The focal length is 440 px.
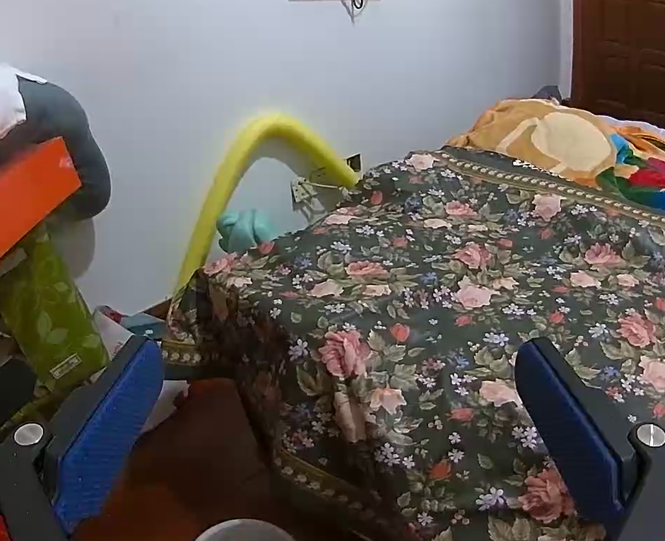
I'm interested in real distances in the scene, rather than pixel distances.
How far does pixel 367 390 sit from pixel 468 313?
17.8cm

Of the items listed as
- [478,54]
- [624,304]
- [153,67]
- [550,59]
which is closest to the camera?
[624,304]

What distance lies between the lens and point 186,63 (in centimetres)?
102.4

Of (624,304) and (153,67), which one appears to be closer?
(624,304)

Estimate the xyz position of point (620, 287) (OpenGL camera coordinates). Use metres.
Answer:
(0.408, -0.035, -0.523)

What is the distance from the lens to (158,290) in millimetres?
1235

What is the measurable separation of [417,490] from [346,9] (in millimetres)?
1396

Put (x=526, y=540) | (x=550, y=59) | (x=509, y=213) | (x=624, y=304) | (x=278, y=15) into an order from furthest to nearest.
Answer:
(x=550, y=59)
(x=278, y=15)
(x=509, y=213)
(x=624, y=304)
(x=526, y=540)

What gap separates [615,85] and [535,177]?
2.38 m

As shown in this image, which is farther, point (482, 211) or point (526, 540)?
point (482, 211)

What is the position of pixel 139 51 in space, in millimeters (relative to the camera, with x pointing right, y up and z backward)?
(-494, 542, -926)

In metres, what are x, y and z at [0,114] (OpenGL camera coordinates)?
(-0.501, 0.216, -0.482)

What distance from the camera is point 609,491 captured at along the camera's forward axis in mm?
67

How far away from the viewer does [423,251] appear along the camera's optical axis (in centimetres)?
65.1

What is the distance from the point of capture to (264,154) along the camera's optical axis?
1292mm

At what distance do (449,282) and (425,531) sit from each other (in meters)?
0.32

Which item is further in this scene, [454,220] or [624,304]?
[454,220]

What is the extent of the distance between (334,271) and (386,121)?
1.16 meters

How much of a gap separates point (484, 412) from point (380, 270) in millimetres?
260

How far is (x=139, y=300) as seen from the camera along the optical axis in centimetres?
120.3

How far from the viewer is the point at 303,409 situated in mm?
485

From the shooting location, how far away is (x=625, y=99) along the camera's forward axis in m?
2.25

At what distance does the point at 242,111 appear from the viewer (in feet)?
3.92
